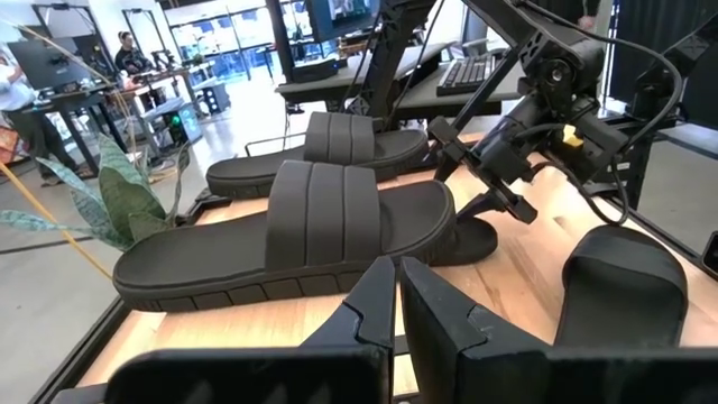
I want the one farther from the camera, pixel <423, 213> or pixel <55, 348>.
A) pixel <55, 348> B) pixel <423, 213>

A

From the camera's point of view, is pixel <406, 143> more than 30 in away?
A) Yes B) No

B

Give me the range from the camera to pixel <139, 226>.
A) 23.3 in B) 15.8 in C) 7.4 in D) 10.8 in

B

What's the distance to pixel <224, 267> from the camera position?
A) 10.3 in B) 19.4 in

A

